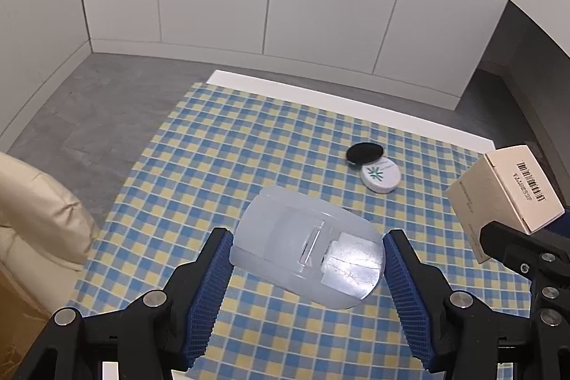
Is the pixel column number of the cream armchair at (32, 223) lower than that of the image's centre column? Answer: Yes.
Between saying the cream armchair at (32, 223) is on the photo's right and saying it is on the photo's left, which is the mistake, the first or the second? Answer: The first.
